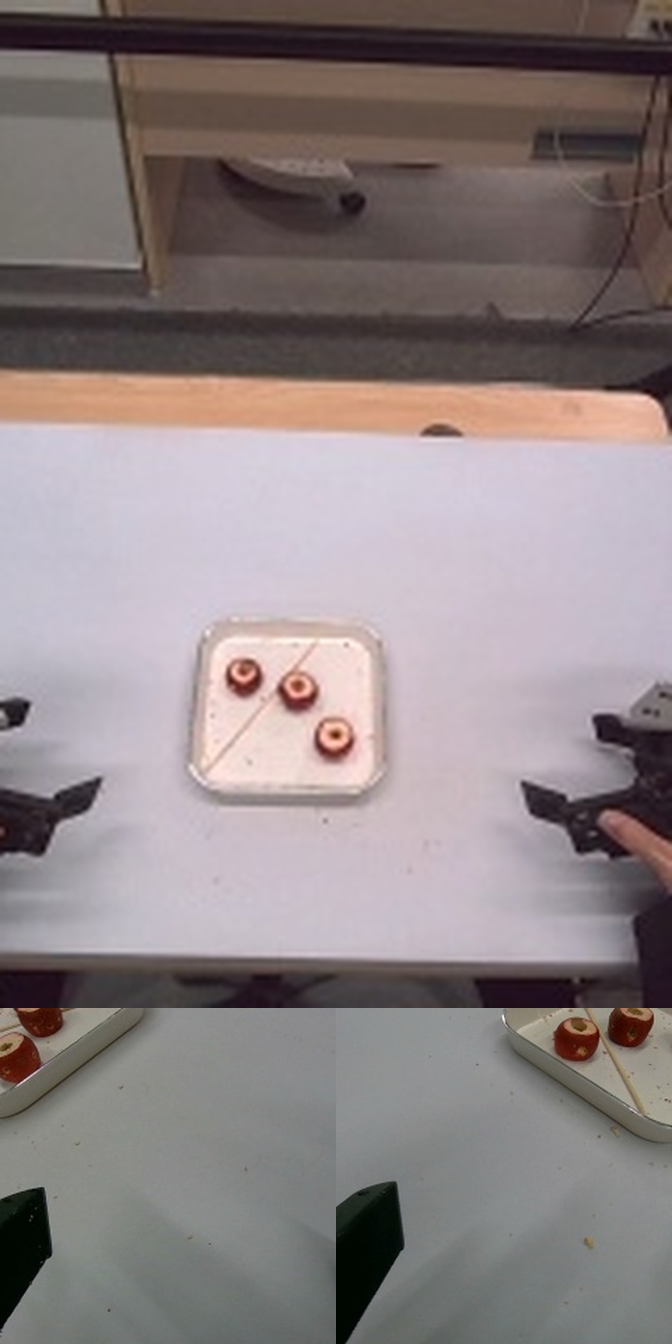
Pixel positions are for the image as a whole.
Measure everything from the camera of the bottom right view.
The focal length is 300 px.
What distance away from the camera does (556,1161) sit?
0.518ft

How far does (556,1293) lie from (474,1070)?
0.14 meters

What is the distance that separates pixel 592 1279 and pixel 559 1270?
1.4 cm

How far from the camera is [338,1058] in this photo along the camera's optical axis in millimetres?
195

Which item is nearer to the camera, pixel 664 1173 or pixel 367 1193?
pixel 367 1193

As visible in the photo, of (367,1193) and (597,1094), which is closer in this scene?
(367,1193)

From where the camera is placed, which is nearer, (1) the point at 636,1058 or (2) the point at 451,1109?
(2) the point at 451,1109

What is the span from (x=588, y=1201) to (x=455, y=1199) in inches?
2.49

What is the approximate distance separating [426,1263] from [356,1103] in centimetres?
10.5

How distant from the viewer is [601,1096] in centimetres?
16.8

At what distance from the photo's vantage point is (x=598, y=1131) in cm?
17.2

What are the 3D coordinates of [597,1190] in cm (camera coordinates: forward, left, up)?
(14.9, -4.6, -0.7)

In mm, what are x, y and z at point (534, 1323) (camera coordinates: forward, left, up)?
(114, -11, -56)

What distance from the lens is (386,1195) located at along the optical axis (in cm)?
8.3

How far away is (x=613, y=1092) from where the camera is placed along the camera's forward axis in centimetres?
18.7

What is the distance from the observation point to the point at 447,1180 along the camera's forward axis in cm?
14.8

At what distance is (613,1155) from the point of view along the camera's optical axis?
163 millimetres

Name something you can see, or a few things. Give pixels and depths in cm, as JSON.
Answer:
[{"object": "skewer", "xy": [618, 1062], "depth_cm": 20.3}]
